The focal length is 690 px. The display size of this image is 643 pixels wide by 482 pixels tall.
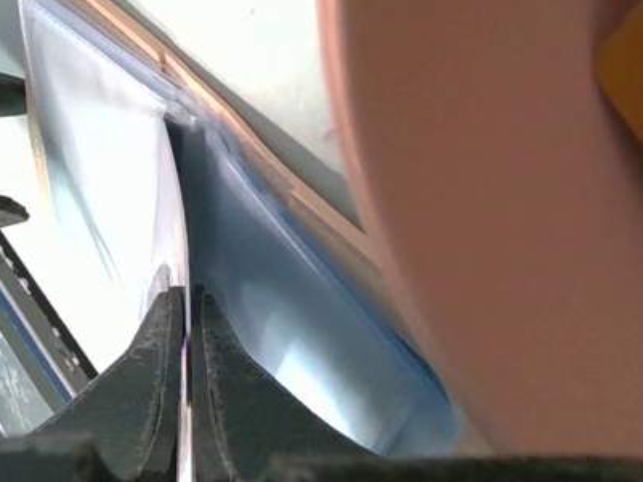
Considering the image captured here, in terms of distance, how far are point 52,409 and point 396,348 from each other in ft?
1.148

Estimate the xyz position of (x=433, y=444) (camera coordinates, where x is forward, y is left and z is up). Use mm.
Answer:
(120, -18, -34)

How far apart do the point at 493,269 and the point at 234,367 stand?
5.5 centimetres

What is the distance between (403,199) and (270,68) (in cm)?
7.8

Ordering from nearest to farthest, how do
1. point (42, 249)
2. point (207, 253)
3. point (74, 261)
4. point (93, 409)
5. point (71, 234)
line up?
point (93, 409) → point (207, 253) → point (71, 234) → point (74, 261) → point (42, 249)

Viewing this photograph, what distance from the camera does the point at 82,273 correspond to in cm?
25.4

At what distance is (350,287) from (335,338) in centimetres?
1.2

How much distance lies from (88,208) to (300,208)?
3.57 inches

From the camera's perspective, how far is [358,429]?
5.21 inches

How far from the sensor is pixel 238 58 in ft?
0.411

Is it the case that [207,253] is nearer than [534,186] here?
No

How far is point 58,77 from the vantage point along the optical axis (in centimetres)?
16.4

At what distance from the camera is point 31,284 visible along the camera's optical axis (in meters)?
0.330

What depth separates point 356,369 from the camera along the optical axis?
127 millimetres

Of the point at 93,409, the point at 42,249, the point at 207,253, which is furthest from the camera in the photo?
the point at 42,249

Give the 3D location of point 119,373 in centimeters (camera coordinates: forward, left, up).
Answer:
(9.4, 2.8, -1.9)

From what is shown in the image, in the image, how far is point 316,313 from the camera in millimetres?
130

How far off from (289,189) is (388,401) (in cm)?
4.1

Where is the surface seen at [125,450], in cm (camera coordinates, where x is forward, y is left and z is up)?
(6.8, 2.0, -2.1)

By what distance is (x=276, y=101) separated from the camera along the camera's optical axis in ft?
0.405

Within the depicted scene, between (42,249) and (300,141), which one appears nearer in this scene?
(300,141)

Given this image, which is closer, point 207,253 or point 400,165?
point 400,165

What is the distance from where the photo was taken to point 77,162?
0.592ft
